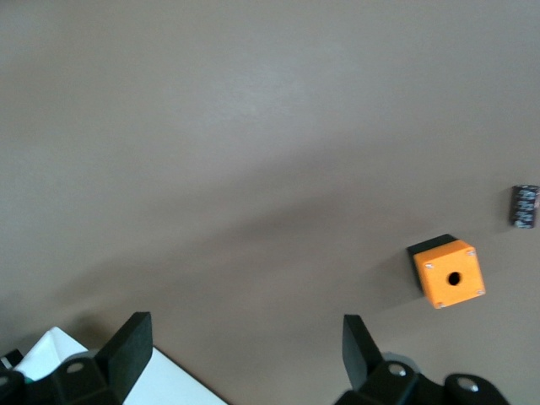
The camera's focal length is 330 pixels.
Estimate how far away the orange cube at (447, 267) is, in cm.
46.5
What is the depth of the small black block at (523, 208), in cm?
49.5
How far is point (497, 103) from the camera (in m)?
0.468
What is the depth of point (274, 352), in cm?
56.1
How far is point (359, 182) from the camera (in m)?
0.494
